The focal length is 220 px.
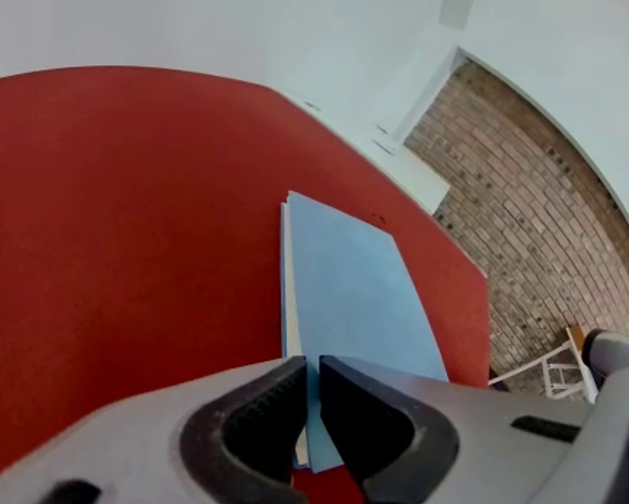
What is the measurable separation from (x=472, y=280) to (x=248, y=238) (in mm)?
404

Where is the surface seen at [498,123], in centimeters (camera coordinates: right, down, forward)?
(109.9, -76.6, 97.2)

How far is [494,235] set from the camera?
1189mm

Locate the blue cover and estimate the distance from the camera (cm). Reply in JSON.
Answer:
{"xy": [353, 293], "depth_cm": 17.3}

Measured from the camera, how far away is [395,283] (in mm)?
213

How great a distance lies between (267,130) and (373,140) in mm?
544

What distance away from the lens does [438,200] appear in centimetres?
64.2

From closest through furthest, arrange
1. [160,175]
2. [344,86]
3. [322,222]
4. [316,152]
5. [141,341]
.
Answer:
[141,341]
[160,175]
[322,222]
[316,152]
[344,86]

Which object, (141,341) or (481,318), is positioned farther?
(481,318)

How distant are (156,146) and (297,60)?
661 millimetres

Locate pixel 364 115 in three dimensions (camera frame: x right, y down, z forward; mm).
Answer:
(285, -768, 1108)

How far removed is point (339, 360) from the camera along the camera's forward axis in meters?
0.099

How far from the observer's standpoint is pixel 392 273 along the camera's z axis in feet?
0.729

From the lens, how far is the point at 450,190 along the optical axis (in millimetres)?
1277

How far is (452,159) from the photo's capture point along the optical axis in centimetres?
121.0

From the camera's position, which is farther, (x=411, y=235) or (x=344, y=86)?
(x=344, y=86)

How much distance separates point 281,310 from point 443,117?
5.221 feet

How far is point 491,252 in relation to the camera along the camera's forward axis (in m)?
1.226
